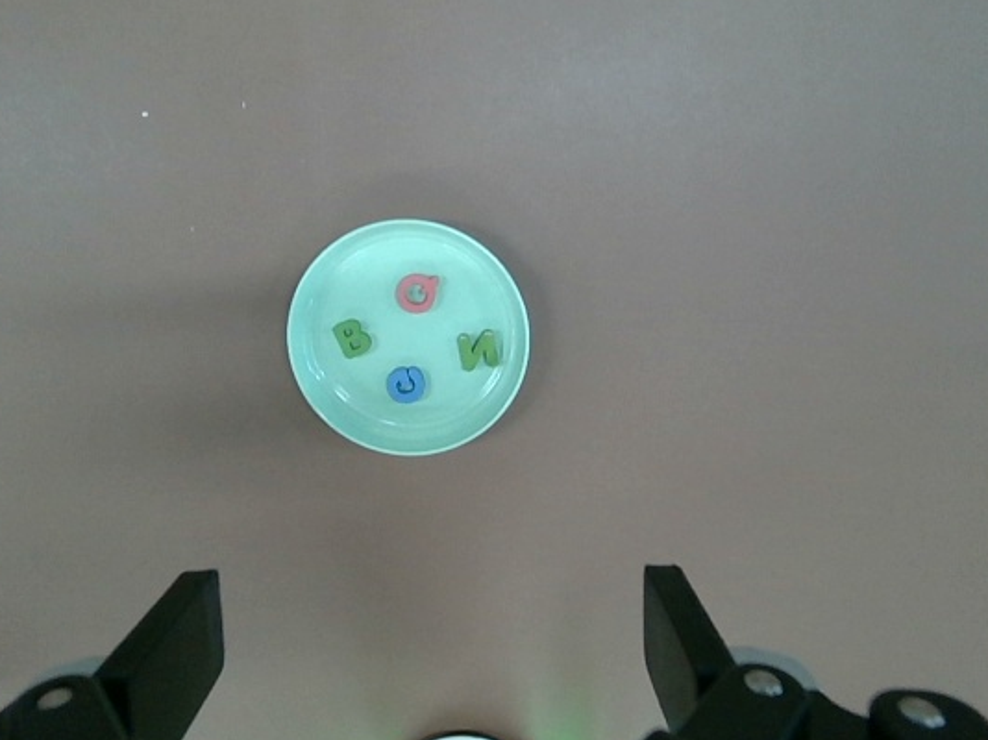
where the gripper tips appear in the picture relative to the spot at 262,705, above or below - above
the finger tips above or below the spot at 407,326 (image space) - below
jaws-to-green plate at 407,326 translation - 4.5 cm to the left, then 0.2 cm up, then 44.4 cm forward
